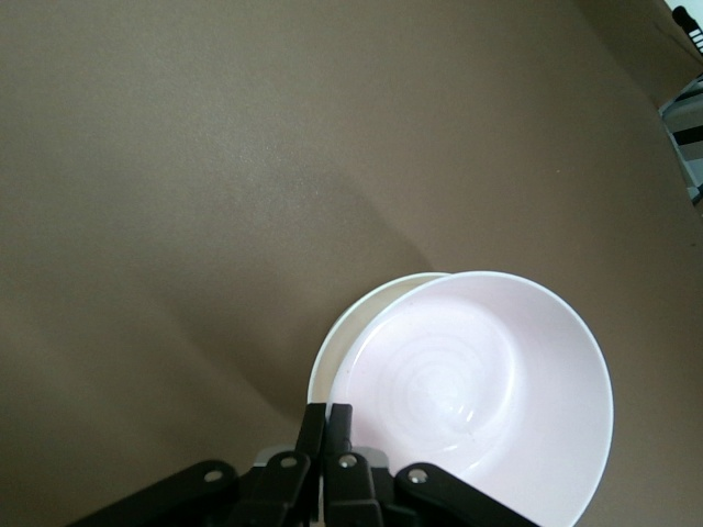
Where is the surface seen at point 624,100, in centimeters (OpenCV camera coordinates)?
(17.2, -10.7, 26.9)

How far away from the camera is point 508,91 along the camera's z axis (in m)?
0.25

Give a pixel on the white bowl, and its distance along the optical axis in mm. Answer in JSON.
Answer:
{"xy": [328, 355], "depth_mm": 225}

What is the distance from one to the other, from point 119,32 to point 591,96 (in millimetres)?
266

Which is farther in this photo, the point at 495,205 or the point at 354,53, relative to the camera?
the point at 495,205

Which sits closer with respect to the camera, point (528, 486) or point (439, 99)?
point (528, 486)

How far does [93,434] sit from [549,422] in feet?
0.71

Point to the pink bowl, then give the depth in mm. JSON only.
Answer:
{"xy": [482, 395], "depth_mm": 204}

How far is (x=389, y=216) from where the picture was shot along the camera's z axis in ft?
0.78

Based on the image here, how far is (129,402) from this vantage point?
0.21 metres

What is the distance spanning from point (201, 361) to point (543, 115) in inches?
9.52

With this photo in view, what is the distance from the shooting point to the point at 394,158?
0.24 m

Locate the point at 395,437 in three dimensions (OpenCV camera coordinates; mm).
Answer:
(20, 80, 202)

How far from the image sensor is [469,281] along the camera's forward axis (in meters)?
0.17

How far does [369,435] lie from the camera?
0.648ft

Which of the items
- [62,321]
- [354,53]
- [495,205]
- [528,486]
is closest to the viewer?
[528,486]

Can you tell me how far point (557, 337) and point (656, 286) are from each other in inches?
6.41

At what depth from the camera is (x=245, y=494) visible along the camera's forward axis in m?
0.11

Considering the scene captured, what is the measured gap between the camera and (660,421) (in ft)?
0.97
